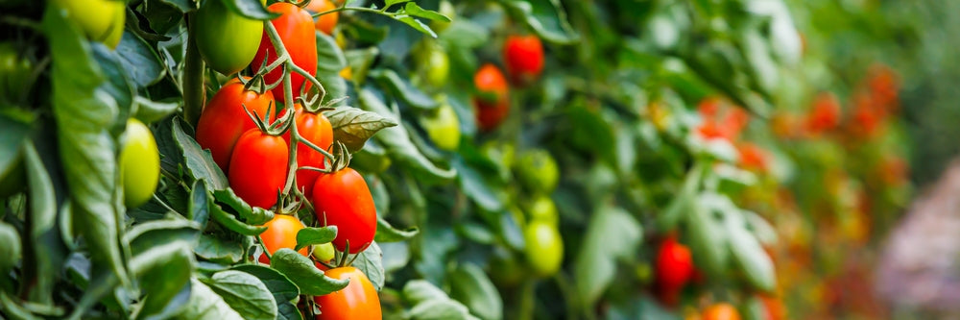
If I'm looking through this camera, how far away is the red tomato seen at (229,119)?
1035 millimetres

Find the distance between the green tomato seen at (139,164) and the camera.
901 millimetres

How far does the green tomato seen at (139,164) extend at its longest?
55 millimetres

